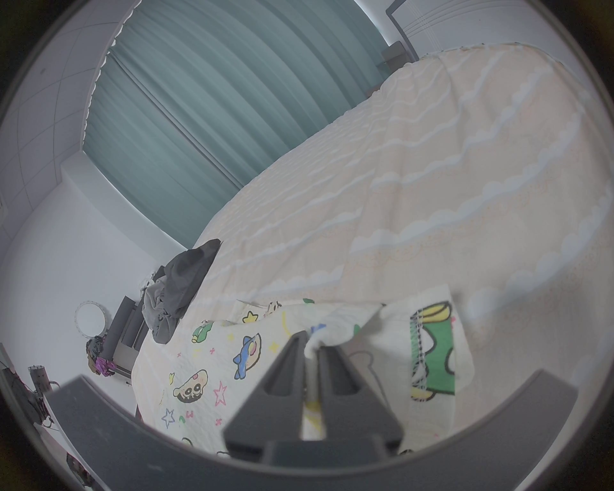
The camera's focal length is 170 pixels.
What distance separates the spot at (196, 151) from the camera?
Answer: 128.3 cm
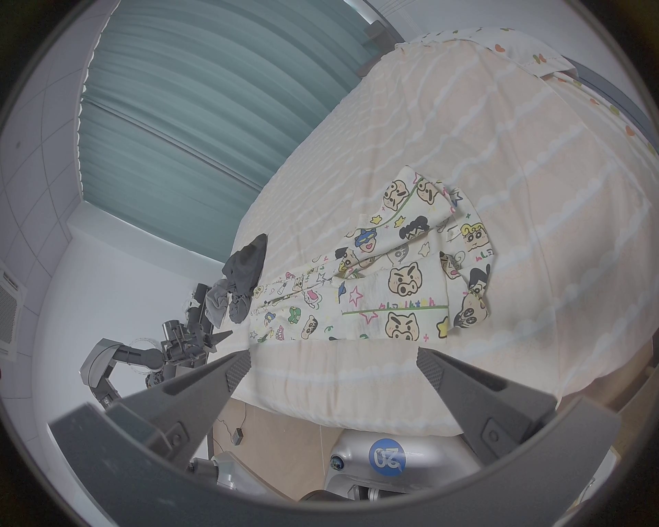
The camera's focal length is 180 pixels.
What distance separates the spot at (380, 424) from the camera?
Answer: 19.0 cm
